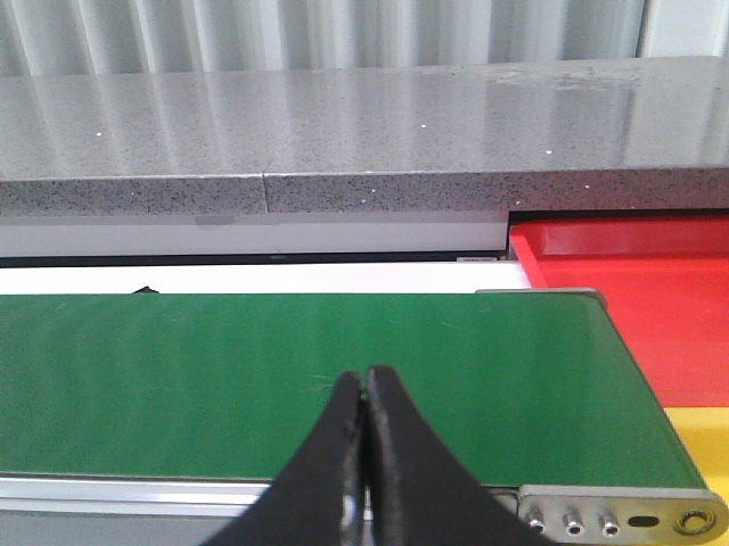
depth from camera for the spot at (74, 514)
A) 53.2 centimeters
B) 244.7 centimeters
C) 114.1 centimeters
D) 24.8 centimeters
D
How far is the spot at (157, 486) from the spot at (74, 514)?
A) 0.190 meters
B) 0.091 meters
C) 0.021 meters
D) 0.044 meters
D
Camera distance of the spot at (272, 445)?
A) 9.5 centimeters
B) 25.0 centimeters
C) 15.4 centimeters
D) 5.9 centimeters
B
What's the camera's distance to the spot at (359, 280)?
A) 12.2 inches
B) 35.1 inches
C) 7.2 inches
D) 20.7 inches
D
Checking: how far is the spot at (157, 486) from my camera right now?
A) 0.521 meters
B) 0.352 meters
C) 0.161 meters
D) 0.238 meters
D
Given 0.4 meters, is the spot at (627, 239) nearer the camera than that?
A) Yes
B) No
B
